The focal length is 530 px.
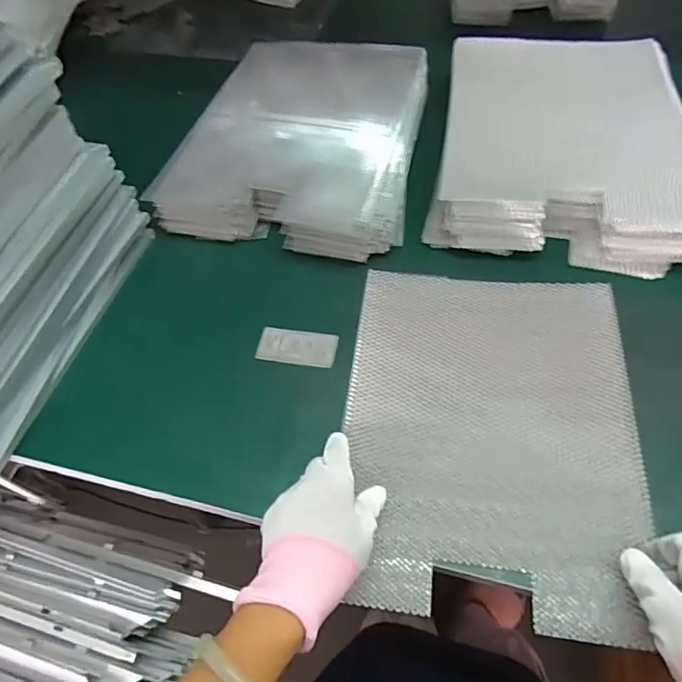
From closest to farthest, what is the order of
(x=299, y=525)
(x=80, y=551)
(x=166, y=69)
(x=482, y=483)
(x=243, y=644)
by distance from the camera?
(x=243, y=644)
(x=299, y=525)
(x=482, y=483)
(x=80, y=551)
(x=166, y=69)

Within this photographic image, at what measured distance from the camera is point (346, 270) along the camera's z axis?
627 mm

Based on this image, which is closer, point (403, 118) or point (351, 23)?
point (403, 118)

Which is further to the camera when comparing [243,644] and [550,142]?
[550,142]

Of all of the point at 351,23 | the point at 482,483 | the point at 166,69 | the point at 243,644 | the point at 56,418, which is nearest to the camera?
the point at 243,644

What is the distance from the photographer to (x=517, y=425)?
48.7 centimetres

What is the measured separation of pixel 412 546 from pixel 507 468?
11.2cm

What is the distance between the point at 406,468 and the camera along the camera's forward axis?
46.3 cm

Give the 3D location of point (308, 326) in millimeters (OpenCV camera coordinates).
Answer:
(-39, -17, 635)

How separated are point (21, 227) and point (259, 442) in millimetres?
332

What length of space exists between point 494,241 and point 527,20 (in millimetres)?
544

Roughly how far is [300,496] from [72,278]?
328mm

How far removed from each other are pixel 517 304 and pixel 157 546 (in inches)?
18.57

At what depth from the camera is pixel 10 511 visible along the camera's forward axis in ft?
2.00

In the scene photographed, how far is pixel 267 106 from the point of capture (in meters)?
0.67

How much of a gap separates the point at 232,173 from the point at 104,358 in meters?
0.25

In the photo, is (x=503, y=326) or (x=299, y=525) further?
(x=503, y=326)

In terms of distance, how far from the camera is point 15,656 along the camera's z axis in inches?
19.79

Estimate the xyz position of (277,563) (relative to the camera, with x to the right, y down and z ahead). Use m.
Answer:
(-0.044, 0.152, 0.361)

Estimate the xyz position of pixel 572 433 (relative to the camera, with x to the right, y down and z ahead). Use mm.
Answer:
(205, 82, 469)

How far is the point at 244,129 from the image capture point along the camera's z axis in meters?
0.65

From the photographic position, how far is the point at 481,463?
0.47 meters

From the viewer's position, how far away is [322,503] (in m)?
0.38
